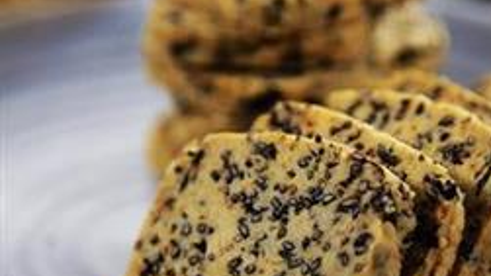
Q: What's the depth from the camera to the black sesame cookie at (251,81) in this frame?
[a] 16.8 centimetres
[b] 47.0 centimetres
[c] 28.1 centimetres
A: b
